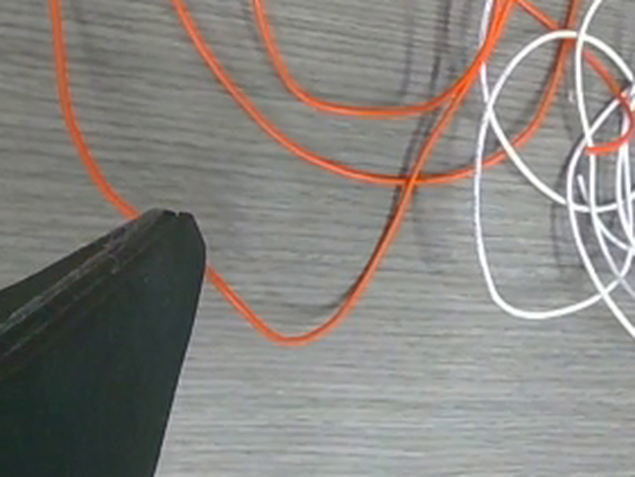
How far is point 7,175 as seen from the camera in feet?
0.800

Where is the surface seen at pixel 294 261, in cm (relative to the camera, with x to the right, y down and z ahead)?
(-0.6, 0.6, 26.1)

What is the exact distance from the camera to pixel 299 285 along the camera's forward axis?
0.262 meters

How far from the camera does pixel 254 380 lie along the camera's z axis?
0.866ft

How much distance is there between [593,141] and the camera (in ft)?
0.879

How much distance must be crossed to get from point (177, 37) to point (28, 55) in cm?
3.7

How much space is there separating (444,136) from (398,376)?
73 mm

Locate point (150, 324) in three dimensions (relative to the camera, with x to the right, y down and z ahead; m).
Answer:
(-0.023, 0.012, 0.135)

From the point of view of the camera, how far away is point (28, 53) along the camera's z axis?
24.0 cm

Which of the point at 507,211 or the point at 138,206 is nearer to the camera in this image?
the point at 138,206

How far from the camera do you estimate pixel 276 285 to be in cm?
26.1

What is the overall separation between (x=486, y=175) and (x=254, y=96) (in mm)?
74

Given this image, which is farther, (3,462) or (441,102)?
(441,102)

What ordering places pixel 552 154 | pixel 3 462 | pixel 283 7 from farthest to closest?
pixel 552 154
pixel 283 7
pixel 3 462

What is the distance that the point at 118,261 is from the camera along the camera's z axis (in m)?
0.125

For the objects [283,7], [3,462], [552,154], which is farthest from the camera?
[552,154]

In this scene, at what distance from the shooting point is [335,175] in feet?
0.852

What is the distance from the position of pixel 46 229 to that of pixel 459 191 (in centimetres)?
11.5

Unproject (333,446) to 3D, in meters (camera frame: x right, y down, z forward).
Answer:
(0.006, 0.060, 0.271)

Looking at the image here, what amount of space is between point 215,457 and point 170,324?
0.426 ft

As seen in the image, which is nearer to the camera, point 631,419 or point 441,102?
point 441,102

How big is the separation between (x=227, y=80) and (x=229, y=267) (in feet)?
0.172

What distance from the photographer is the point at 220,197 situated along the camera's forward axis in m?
0.255
